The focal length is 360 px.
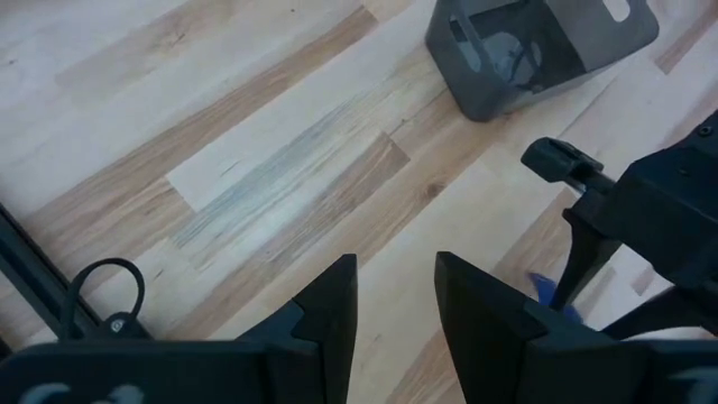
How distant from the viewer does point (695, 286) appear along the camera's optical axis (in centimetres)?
17.0

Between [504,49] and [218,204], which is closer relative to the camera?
[218,204]

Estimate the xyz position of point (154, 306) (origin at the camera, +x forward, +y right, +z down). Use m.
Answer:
(0.287, -0.166, 0.080)

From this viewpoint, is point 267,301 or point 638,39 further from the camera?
point 638,39

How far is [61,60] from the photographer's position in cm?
31.9

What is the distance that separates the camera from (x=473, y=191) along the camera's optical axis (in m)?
0.365

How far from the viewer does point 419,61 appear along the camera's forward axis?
39.0 centimetres

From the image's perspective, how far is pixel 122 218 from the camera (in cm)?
29.8

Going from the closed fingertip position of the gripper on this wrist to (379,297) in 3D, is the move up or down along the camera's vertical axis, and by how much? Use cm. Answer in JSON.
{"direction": "down", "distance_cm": 6.2}

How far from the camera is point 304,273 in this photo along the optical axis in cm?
31.5

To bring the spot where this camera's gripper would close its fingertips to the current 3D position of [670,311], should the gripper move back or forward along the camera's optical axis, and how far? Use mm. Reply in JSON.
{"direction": "forward", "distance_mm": 84}

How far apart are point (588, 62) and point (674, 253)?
0.345m

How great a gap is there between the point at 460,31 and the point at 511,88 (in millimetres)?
71

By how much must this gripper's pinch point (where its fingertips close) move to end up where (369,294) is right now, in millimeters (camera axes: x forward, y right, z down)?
(212, -4, 59)

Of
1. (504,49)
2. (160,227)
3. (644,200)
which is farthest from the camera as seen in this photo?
(504,49)

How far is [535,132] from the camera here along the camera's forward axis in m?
0.396

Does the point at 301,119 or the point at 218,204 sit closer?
the point at 218,204

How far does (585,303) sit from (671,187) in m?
0.236

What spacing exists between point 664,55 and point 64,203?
682mm

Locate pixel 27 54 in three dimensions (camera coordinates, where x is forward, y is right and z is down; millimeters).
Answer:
(315, -293, -132)

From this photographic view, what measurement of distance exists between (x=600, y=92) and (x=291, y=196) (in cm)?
38.3

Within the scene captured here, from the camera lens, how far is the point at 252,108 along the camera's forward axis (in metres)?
0.342

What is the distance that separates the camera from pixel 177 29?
34.7 centimetres

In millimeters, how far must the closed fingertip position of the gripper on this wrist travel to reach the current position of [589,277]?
188

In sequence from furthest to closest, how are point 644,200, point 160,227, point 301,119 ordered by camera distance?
point 301,119, point 160,227, point 644,200

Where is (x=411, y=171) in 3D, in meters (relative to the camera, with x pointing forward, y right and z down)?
(0.357, 0.048, -0.034)

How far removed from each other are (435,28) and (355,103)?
0.355 feet
